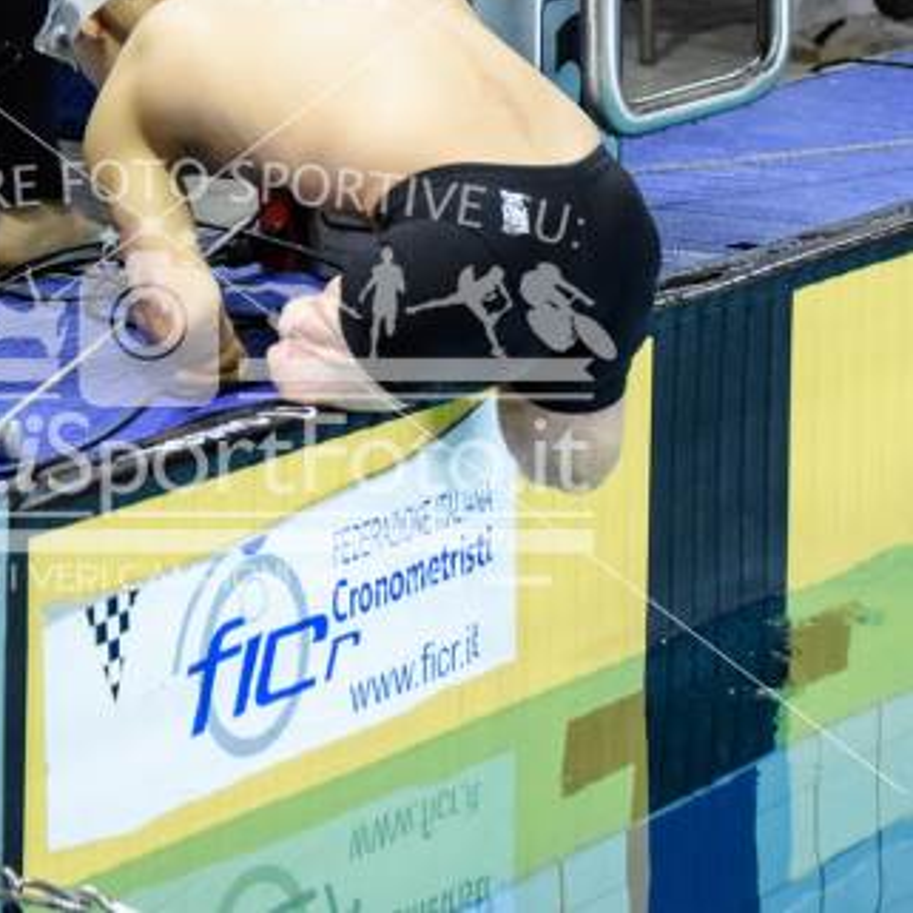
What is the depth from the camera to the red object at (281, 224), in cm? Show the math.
Edges: (281, 189), (281, 269)
Actual span parallel to the image plane ≈ 8.1 cm
Span in pixels = 269 − 189 = 80 px
Focal length ≈ 6350 px
Depth = focal length × actual span / span in pixels = 6350 × 8.1 / 80 = 642.9 cm
